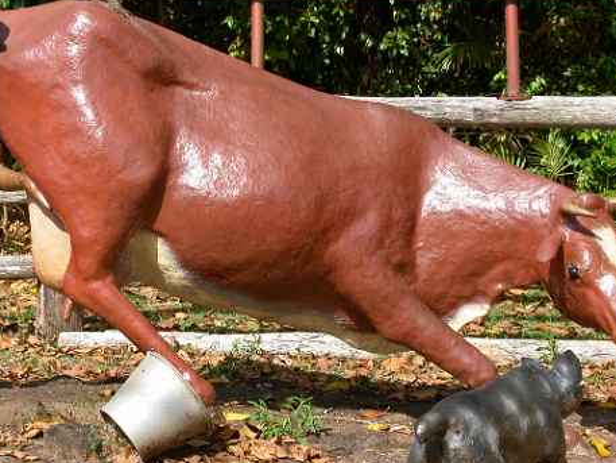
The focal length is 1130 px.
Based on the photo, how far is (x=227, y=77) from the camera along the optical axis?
4.82m

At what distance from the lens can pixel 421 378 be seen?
6.33 metres

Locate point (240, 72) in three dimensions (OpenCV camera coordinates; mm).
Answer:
(-293, -692, 4904)

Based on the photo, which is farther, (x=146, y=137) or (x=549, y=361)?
(x=549, y=361)

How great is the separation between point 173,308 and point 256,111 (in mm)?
3892

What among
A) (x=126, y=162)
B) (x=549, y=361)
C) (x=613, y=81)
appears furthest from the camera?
(x=613, y=81)

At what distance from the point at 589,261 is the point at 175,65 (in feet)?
6.19

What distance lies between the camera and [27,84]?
179 inches

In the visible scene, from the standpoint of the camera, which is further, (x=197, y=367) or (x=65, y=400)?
(x=197, y=367)

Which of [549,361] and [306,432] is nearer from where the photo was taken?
[306,432]

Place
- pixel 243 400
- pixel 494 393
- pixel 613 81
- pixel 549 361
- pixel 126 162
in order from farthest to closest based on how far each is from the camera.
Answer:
pixel 613 81, pixel 549 361, pixel 243 400, pixel 126 162, pixel 494 393

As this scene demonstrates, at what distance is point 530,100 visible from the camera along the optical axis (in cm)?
691

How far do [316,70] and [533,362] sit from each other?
6.67 m

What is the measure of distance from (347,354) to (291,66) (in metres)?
3.92

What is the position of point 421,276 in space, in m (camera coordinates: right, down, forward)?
(0.48, 0.19, 4.87)

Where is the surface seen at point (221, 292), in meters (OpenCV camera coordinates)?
(-0.36, 0.25, 4.74)

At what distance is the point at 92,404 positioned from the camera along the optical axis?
505cm

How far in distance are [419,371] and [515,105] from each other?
1690mm

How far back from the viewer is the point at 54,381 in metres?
5.68

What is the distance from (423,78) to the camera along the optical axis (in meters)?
10.6

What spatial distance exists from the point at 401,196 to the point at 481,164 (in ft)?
1.44

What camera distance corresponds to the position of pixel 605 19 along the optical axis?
10.7 metres

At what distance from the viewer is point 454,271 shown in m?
4.88
